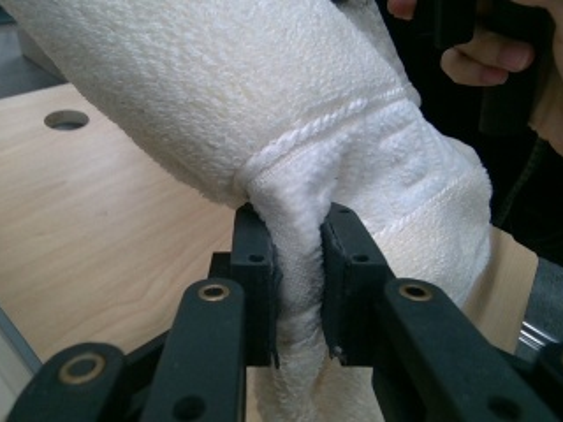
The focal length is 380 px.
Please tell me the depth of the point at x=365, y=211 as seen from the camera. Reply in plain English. In camera coordinates, the point at x=365, y=211 has a depth of 114 mm.
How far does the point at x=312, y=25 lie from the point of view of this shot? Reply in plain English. In camera coordinates, the point at x=312, y=25 has a depth of 101 mm.
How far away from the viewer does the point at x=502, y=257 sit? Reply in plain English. In camera coordinates, the point at x=502, y=257 has a depth of 421 mm.
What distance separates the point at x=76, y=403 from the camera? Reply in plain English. The point at x=76, y=403 sits 48 mm from the camera.
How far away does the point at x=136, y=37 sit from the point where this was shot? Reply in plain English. The point at x=136, y=37 sits 79 mm from the camera.
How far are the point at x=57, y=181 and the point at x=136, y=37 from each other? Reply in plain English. A string stretched from the point at x=57, y=181 to the point at x=136, y=37 would measure 342 mm.
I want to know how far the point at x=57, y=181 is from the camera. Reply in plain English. The point at x=57, y=181 is at a depth of 362 mm.
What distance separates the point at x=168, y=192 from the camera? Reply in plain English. Relative to the camera, the point at x=168, y=192 sits at a depth of 386 mm.
